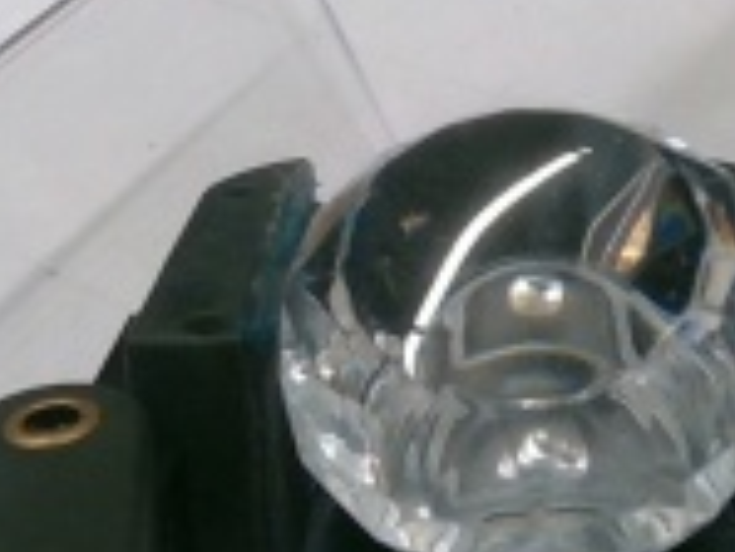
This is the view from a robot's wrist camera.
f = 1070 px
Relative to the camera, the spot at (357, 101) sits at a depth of 28.3 centimetres.
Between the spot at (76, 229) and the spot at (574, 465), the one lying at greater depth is the spot at (76, 229).
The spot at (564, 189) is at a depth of 9.6 centimetres.
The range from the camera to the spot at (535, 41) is 34.3 centimetres.
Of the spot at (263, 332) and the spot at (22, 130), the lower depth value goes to the spot at (263, 332).
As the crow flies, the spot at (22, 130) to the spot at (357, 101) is 9.3 centimetres.
